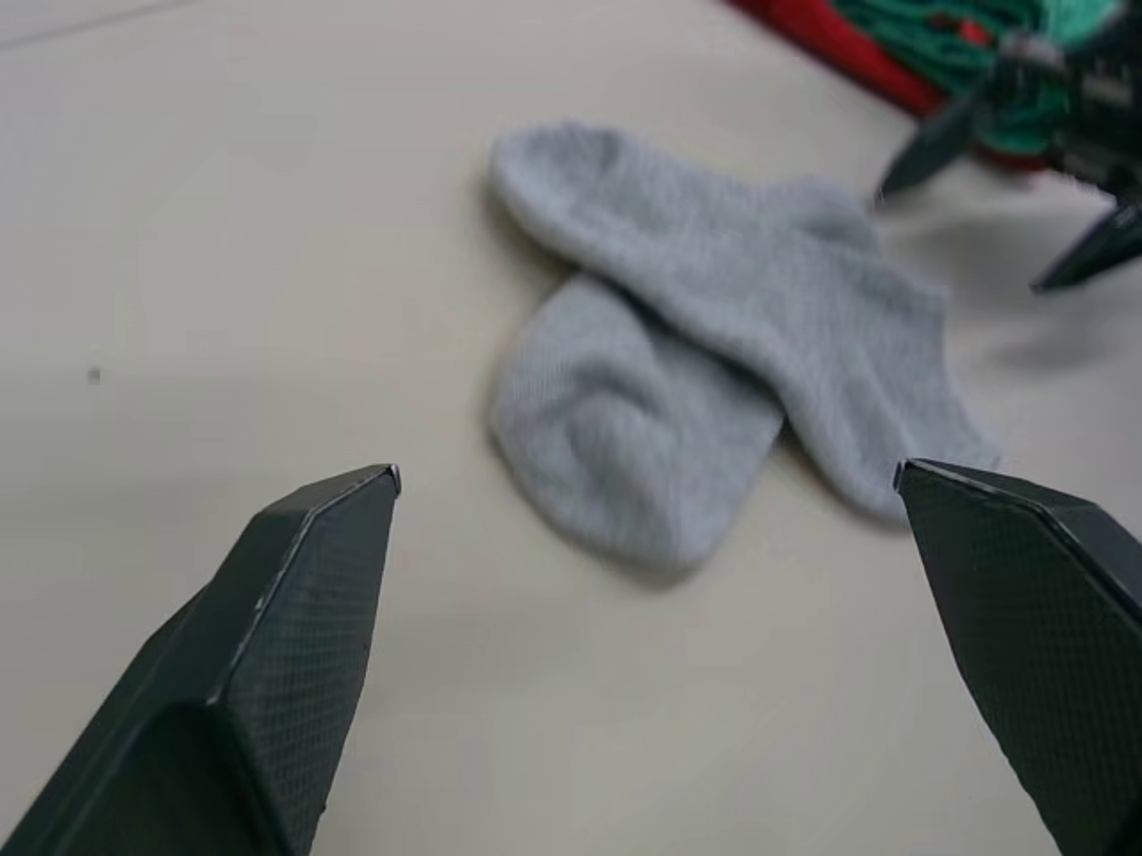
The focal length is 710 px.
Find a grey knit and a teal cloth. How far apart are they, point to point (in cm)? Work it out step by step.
Grey knit: at (636, 437), depth ≈ 18.1 cm
Teal cloth: at (905, 25), depth ≈ 37.1 cm
Gap across the image ≈ 27.2 cm
Depth gap = 37.1 − 18.1 = 19.0 cm
Distance = √(gap across the image² + depth gap²) = √(27.2² + 19.0²) = 33.2 cm
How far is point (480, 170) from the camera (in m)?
0.228
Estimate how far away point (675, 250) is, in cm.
22.3
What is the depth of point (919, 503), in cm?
9.5
